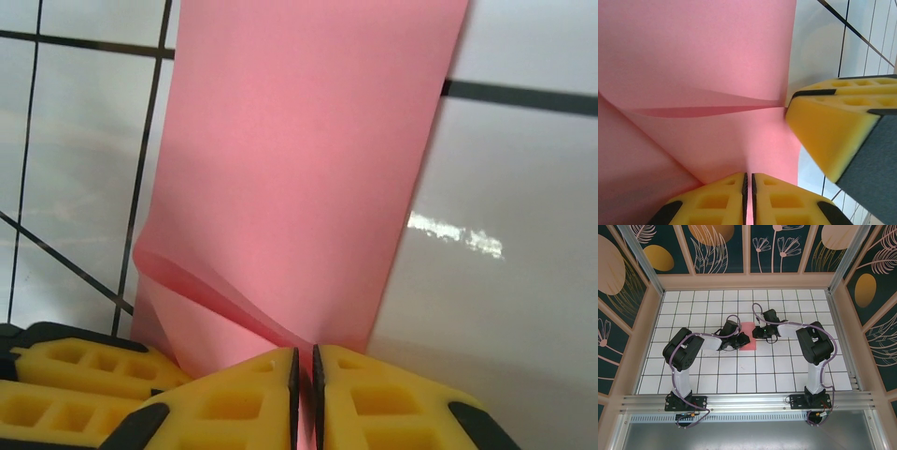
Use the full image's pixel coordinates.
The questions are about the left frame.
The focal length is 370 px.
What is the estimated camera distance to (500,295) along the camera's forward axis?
0.260 feet

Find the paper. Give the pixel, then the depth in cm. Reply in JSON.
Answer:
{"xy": [299, 141], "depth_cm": 10.4}

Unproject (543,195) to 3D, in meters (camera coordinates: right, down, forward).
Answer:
(0.050, -0.007, 0.074)

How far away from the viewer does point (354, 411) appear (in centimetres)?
6.1

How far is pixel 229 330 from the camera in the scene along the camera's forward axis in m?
0.12

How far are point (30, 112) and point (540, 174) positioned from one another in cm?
22.8

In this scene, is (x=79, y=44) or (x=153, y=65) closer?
(x=153, y=65)

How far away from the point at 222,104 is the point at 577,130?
95mm

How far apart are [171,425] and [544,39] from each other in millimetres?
99

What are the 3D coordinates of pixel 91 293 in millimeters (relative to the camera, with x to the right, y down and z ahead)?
(-94, 29, 166)

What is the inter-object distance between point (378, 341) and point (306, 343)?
0.02 meters

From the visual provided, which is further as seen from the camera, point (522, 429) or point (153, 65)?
point (153, 65)

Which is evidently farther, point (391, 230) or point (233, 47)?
point (233, 47)

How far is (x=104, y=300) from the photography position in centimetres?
16.0

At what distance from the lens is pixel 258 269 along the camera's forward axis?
11.4 centimetres

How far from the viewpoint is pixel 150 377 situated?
0.412 feet

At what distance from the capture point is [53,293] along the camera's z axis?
0.608 feet

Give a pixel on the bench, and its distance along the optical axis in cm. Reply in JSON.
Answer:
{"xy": [524, 188], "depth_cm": 7.6}

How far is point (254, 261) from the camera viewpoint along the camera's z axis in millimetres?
114
